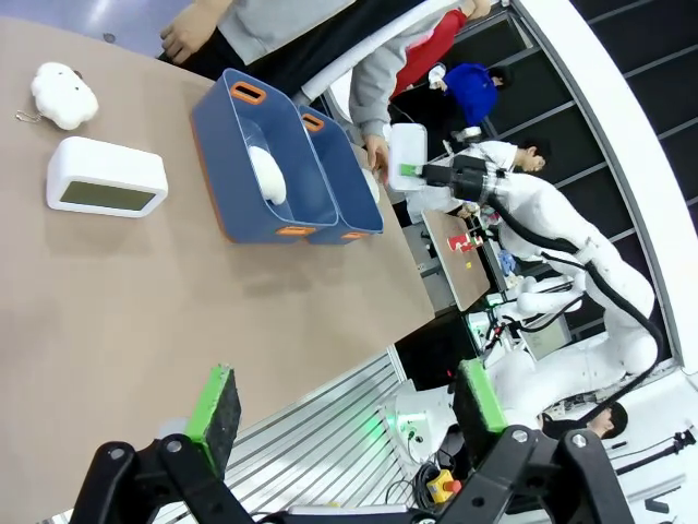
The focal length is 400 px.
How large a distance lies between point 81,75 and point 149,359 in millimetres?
385

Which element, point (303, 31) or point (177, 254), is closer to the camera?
point (177, 254)

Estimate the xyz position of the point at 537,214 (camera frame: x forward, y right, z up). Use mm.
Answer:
(671, 348, 98)

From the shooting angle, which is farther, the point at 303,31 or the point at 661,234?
the point at 661,234

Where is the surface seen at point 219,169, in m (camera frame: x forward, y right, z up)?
(0.542, -0.187, 0.142)

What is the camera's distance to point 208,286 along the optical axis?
19.47 inches

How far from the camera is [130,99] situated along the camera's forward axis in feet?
1.555

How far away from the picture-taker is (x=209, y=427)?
0.104 meters

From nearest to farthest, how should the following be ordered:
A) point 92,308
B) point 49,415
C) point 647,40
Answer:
point 49,415 < point 92,308 < point 647,40

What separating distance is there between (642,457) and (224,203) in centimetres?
449.1

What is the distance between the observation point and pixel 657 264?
343.5 cm

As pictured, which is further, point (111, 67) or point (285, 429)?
point (285, 429)

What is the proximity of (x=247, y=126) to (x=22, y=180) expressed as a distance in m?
0.461

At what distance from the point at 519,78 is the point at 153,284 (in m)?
4.843

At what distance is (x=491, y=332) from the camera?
82.94 inches

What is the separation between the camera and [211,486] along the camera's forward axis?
80 mm

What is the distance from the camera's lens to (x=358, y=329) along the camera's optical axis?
0.777 meters

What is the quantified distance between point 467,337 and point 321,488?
1547 mm

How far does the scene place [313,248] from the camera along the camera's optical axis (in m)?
0.755

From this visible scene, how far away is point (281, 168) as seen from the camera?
2.372ft

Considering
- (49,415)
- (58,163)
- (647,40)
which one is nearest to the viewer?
(49,415)

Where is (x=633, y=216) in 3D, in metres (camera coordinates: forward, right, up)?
(3.579, 3.165, 0.569)

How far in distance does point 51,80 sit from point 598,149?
4.804 metres
